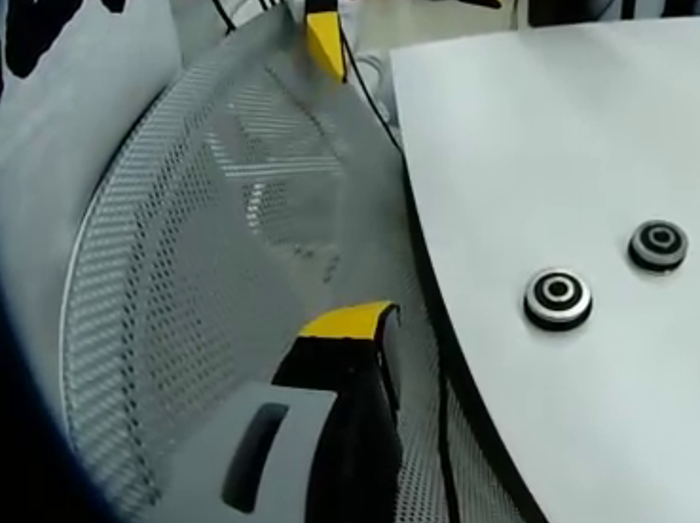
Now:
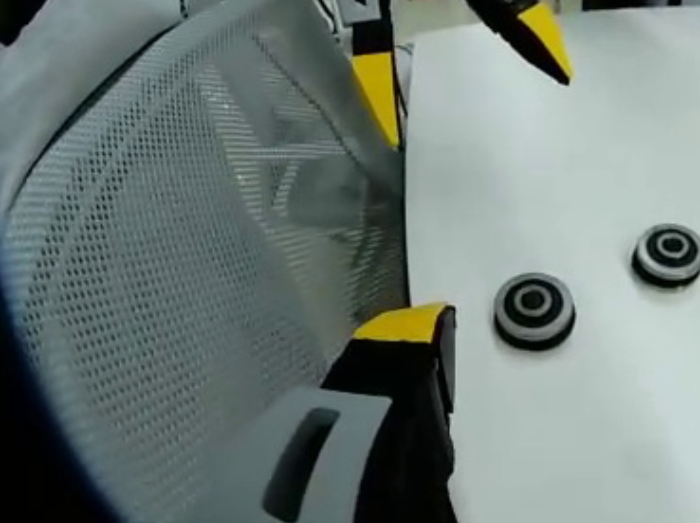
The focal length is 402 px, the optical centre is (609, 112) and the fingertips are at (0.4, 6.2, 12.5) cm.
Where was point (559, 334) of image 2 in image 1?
[581, 316]
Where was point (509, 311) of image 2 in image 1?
[539, 298]
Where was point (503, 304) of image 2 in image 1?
[533, 292]
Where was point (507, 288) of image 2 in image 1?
[536, 279]
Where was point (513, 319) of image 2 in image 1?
[542, 304]
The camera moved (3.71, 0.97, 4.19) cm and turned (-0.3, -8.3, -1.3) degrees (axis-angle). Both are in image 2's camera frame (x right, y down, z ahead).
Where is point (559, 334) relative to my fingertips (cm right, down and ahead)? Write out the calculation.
Same point in image 1: (581, 316)
Lens distortion: significant, but it mostly cancels in the depth
Without the rotation = (581, 316) rotated by (0.3, 8.3, 1.3) degrees = (635, 313)
Parallax in x = 635 - 559 = 76 px
Pixels from centre = 635 - 609 = 26 px
Depth = (focal length × move right - pixels from centre × move ahead) / parallax = (402 × 3.71 - 26 × 4.19) / 76 = (1491.42 - 108.94) / 76 = 1382.48 / 76 = 18.2 cm
Right of the camera ≈ -2.5 cm
Down from the camera ≈ 11.3 cm
Offset = (right, down, depth) - fingertips = (-2.5, 11.3, 18.2) - (0.4, 6.2, 12.5) = (-2.9, 5.1, 5.7) cm
Between the fingers? no
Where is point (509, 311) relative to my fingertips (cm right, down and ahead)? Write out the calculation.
Same point in image 1: (539, 298)
Lens distortion: significant, but it mostly cancels in the depth
Without the rotation = (539, 298) rotated by (0.3, 8.3, 1.3) degrees = (594, 292)
Parallax in x = 594 - 509 = 85 px
Pixels from centre = 594 - 609 = -15 px
Depth = (focal length × move right - pixels from centre × move ahead) / parallax = (402 × 3.71 - (-15) × 4.19) / 85 = (1491.42 - (-62.85)) / 85 = 1554.27 / 85 = 18.3 cm
Right of the camera ≈ -5.1 cm
Down from the camera ≈ 10.2 cm
Offset = (right, down, depth) - fingertips = (-5.1, 10.2, 18.3) - (0.4, 6.2, 12.5) = (-5.5, 4.0, 5.8) cm
Between the fingers? no
